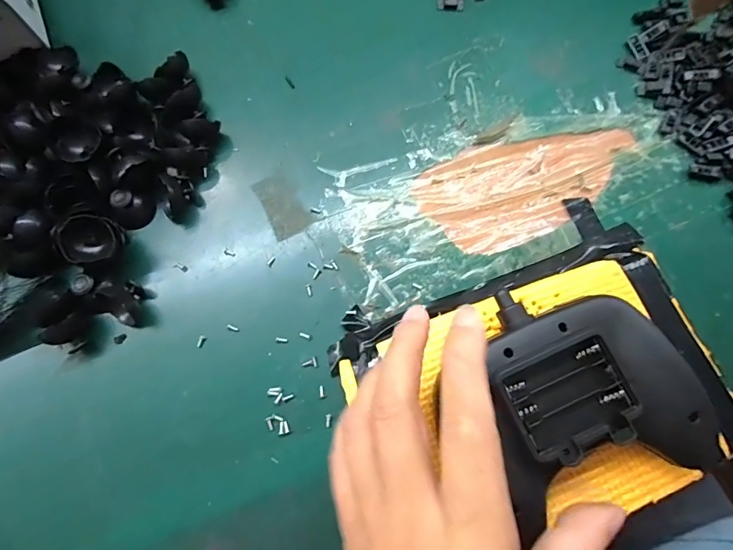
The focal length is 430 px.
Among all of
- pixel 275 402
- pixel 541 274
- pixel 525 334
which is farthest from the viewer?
pixel 541 274

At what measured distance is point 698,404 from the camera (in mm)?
200

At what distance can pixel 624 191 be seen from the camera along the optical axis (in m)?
0.28

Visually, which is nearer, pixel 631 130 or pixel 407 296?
pixel 407 296

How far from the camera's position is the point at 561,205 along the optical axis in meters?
0.28

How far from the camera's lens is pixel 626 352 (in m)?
0.20

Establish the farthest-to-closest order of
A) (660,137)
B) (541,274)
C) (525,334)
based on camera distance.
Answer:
(660,137)
(541,274)
(525,334)

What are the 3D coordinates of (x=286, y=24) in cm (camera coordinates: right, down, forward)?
(-6.0, -18.7, 31.2)

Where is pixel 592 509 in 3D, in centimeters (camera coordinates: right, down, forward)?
(8.8, 9.2, 17.4)

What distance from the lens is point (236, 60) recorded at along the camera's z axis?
0.30 meters

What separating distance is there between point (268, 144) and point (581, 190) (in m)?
0.21

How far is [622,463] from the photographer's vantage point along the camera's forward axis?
0.732ft

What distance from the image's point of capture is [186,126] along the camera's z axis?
0.876 ft

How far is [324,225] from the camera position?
27.0cm

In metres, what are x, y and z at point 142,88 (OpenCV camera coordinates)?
(-0.147, -0.122, 0.272)

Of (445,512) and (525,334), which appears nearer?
(445,512)

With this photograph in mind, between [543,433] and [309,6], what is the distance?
1.061ft

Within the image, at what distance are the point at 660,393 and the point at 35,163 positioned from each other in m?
0.36

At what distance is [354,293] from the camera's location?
0.851ft

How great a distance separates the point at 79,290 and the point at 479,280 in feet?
0.77

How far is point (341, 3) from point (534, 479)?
0.33m
